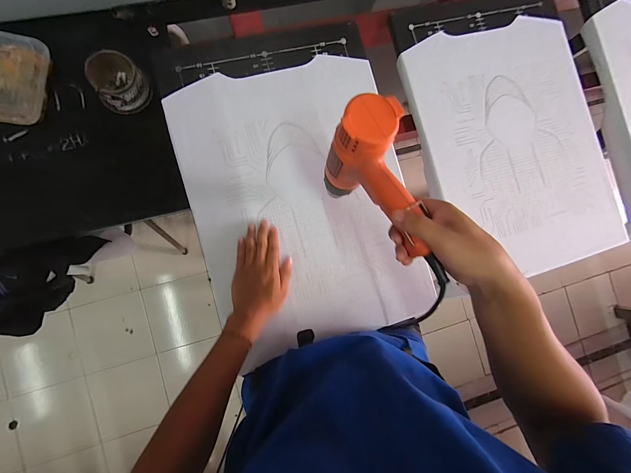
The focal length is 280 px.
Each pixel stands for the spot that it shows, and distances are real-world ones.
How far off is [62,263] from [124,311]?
2.893 feet

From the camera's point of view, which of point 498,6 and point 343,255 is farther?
point 498,6

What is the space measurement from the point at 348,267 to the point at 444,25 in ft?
1.841

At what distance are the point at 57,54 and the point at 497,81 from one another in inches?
36.00

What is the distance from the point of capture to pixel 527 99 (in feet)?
2.054

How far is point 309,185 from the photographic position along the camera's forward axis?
529 millimetres

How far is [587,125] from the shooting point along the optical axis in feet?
2.044

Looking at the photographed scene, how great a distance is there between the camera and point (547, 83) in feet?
2.031

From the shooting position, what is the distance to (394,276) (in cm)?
53.6

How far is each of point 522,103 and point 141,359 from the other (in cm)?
179.8

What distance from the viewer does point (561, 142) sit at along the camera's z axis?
625mm

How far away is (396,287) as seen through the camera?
0.536 metres

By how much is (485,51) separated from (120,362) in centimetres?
182.9

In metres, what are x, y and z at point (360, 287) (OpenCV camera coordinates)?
(0.085, 0.097, 0.529)

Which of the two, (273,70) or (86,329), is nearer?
(273,70)

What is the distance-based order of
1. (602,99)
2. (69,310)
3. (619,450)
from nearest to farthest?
(619,450) < (602,99) < (69,310)

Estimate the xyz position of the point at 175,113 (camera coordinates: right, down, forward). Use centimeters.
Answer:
(-25.0, -21.9, 49.6)

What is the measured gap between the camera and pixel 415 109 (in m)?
0.570

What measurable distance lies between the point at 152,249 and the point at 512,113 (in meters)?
1.542

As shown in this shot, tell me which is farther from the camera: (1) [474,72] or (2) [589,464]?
(1) [474,72]

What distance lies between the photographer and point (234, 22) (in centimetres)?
54.9

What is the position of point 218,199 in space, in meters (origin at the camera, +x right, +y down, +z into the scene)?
(-0.176, -0.067, 0.501)

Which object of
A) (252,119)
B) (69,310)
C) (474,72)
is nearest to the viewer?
(252,119)
